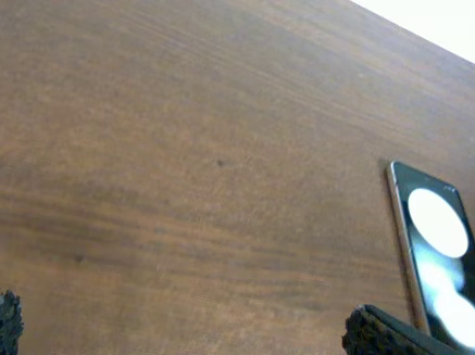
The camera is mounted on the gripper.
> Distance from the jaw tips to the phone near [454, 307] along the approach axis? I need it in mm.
around 101 mm
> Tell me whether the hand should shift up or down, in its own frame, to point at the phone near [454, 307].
down
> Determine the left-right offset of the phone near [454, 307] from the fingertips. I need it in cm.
right 17.2 cm
